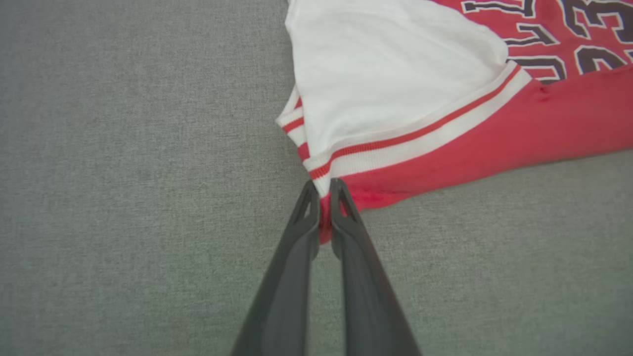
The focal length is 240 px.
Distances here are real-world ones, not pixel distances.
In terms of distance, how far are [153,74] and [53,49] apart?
3.36 inches

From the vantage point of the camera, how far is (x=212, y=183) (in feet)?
0.438

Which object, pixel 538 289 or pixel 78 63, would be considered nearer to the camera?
pixel 538 289

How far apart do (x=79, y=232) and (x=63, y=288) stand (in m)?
0.030

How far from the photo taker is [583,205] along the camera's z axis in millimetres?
139

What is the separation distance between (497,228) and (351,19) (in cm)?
15.4

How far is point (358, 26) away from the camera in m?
0.152

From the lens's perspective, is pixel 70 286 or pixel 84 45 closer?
pixel 70 286

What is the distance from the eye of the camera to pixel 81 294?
0.120m

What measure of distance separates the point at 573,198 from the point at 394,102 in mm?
125

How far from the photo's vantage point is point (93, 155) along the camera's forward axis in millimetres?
136

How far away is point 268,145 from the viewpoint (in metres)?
0.139

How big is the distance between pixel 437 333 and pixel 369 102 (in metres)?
0.131

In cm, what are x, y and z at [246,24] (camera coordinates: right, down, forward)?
(-4.6, -9.9, 16.0)

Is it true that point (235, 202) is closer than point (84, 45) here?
Yes

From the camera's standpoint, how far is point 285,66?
5.99 inches

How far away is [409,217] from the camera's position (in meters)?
0.134

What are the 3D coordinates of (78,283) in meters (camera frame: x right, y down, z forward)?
(-0.125, 0.060, 0.121)

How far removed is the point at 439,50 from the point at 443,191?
0.294ft

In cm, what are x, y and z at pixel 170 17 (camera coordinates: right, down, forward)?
(-10.0, -10.7, 16.2)

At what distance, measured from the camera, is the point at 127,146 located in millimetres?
137
